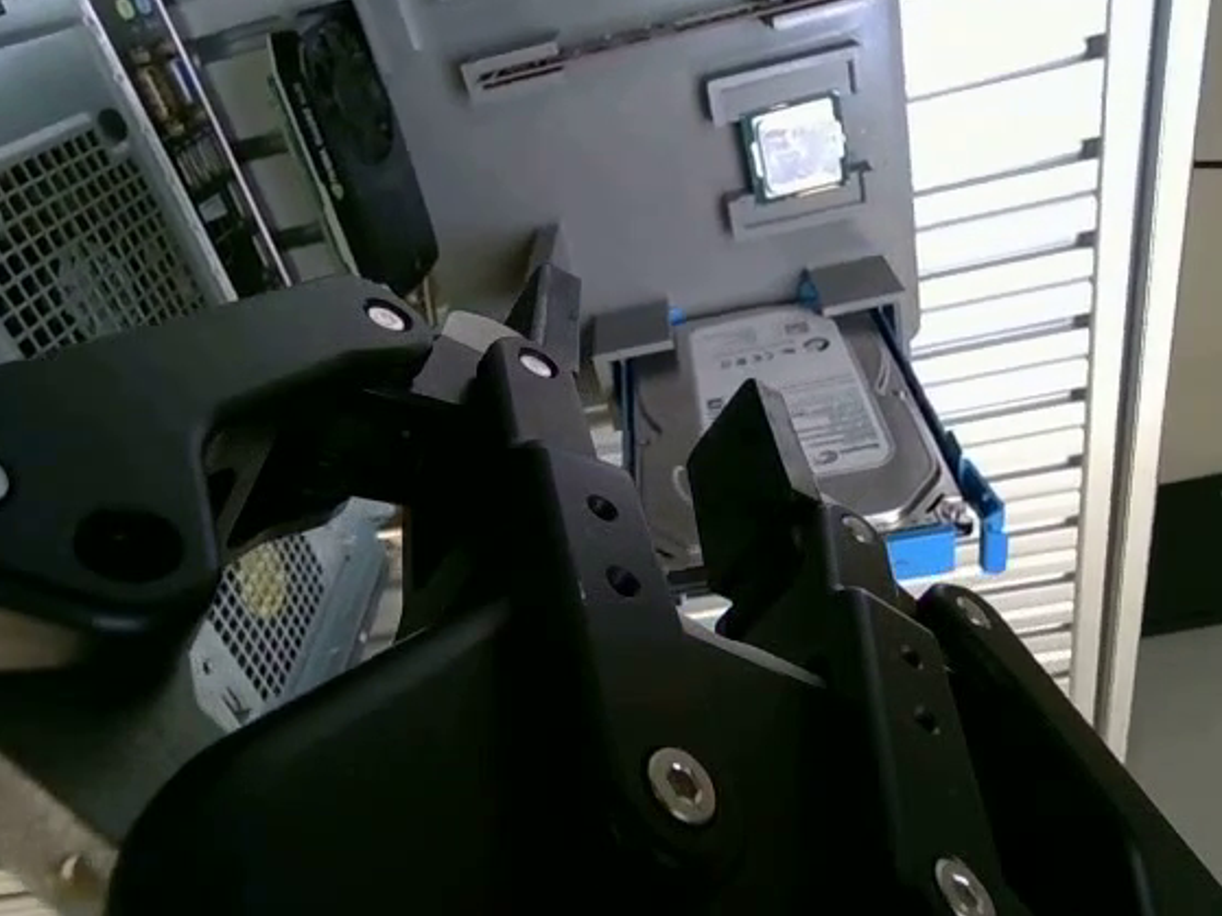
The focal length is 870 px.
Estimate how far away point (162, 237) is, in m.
0.289
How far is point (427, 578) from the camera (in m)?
0.101
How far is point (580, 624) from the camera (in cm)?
7.2
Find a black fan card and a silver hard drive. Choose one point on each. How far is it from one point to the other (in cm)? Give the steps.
Black fan card: pixel (355, 112), depth ≈ 28.4 cm
Silver hard drive: pixel (814, 418), depth ≈ 29.9 cm
Offset in the image plane ≈ 18.5 cm
Depth offset = 29.9 - 28.4 = 1.5 cm
Distance = sqrt(offset in the image plane^2 + depth offset^2) = sqrt(18.5^2 + 1.5^2) = 18.6 cm
